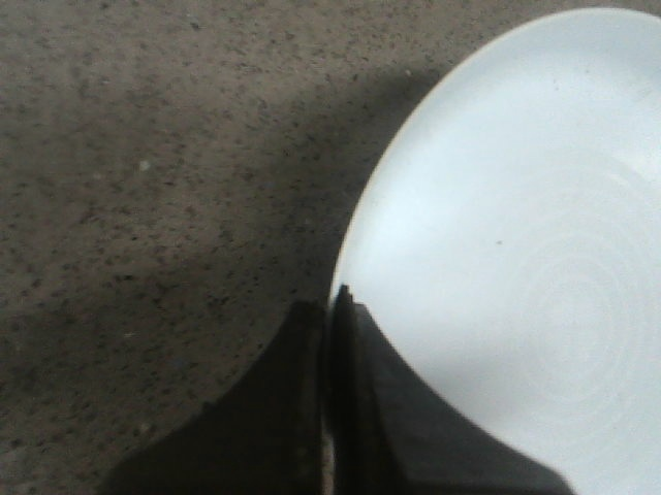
Is the spot at pixel (513, 169) farther from the camera than the spot at pixel (391, 365)? Yes or no?
Answer:
yes
At what distance from the camera does the spot at pixel (268, 333) appear? Use millimetres.
Answer:
188 mm
Does the spot at pixel (611, 463) sit beyond the 340 mm mark from the camera? Yes or no?
Answer:
no
Please report the distance between the lens and the spot at pixel (83, 96). Use millimetres.
Answer:
177 mm
Say the depth of the spot at pixel (557, 457). Use millimetres.
Answer:
179 mm
Check whether the distance from the camera to the spot at pixel (427, 314) is below 230 mm. Yes or no?
Answer:
yes
